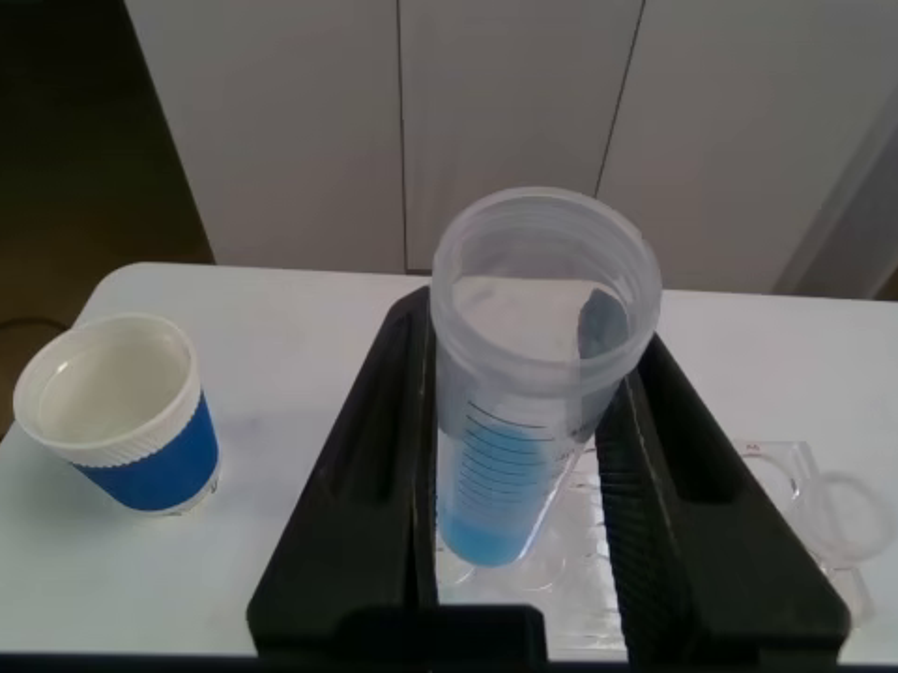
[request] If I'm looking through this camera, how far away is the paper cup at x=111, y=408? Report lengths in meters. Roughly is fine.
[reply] Estimated at 0.28 m.
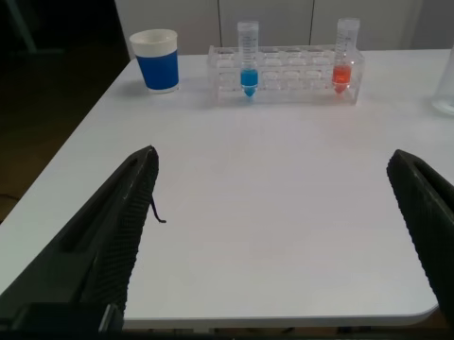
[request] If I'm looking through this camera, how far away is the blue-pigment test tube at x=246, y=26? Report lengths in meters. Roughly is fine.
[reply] Estimated at 0.44 m.
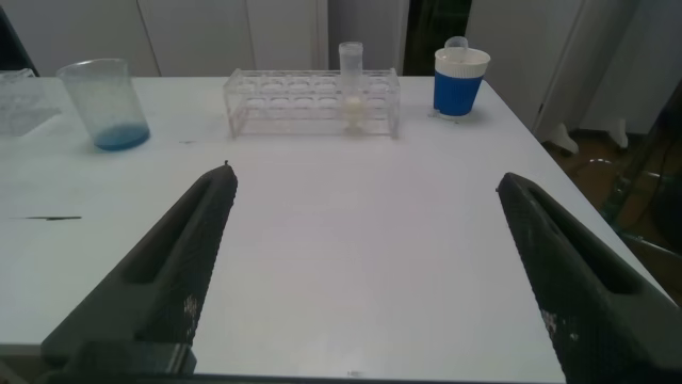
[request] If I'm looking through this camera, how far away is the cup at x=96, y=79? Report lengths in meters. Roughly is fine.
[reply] Estimated at 0.42 m.
